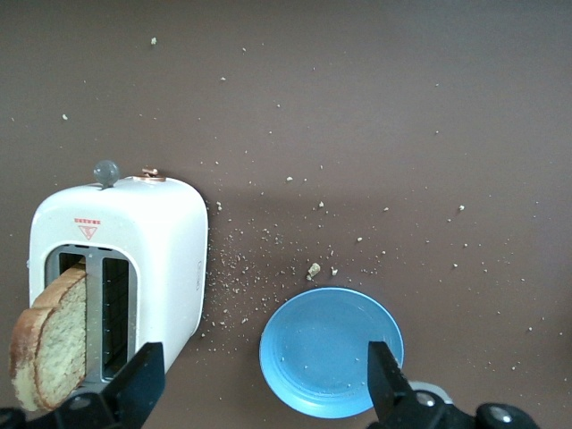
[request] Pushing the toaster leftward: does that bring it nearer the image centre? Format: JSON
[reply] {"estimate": "no"}
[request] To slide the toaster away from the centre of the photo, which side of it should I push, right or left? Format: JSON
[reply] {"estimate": "right"}
